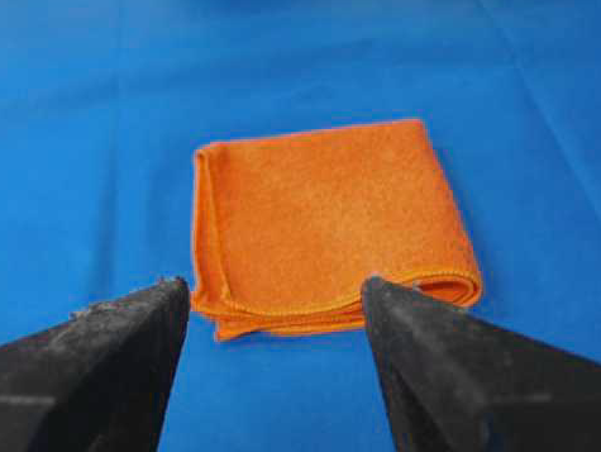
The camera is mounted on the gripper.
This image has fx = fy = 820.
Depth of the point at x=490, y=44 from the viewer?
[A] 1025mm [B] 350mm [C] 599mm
[C]

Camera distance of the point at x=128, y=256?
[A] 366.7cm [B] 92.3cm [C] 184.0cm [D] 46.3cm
[D]

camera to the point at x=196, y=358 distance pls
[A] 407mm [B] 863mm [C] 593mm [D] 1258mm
[A]

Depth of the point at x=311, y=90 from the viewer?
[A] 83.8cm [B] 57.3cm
[B]

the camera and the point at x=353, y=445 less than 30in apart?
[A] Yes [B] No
[A]

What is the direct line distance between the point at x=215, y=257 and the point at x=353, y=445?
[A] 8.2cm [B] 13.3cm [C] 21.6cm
[B]

